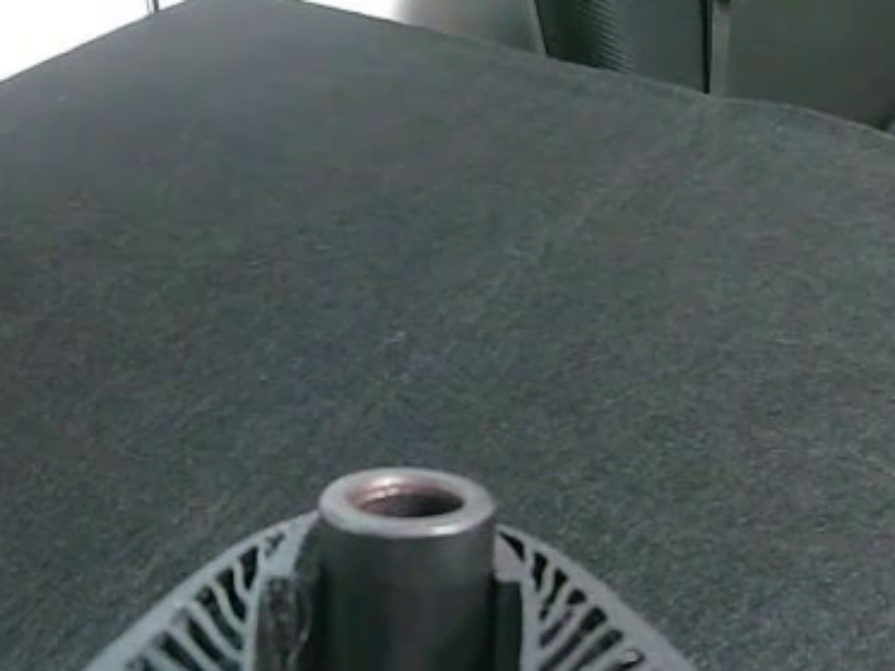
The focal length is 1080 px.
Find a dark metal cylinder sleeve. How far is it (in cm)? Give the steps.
Position in the image: (402, 535)
Opposite edges: (321, 654), (489, 654)
Apparent span = 489 - 321 = 168 px
Real span ≈ 1.9 cm
Depth = focal length * real span / apparent span = 1080 * 1.9 / 168 = 12.2 cm
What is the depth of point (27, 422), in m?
0.324
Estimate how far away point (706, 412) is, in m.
0.306
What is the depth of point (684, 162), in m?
0.416
